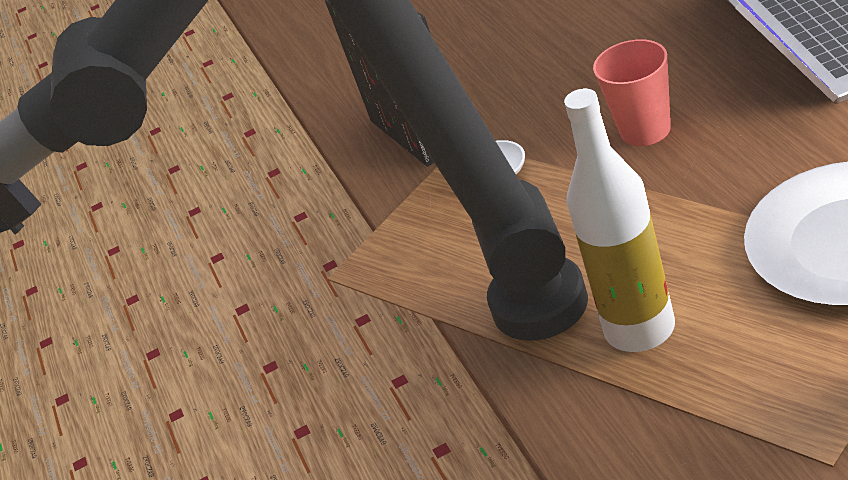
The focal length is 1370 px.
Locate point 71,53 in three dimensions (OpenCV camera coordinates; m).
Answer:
(-0.305, -0.161, 1.188)

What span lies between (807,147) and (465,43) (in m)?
0.564

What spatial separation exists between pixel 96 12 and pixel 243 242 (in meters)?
1.438

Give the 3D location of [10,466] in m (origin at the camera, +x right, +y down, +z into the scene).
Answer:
(-0.844, 0.462, 2.805)

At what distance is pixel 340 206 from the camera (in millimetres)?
3148

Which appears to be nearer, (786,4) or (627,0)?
(786,4)

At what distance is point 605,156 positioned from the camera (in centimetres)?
129.0

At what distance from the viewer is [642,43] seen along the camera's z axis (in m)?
1.659

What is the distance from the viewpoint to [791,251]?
57.54 inches

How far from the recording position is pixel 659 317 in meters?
1.402

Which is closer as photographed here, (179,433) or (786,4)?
(786,4)

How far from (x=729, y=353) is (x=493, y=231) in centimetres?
26.8

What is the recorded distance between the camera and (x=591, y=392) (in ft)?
4.601

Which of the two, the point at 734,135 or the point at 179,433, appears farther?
the point at 179,433

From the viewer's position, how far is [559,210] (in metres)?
1.626

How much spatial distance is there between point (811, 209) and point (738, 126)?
0.190 m

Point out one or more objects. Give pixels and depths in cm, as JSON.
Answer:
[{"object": "bottle", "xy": [615, 235], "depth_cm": 131.9}]

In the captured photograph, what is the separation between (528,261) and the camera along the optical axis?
4.628ft
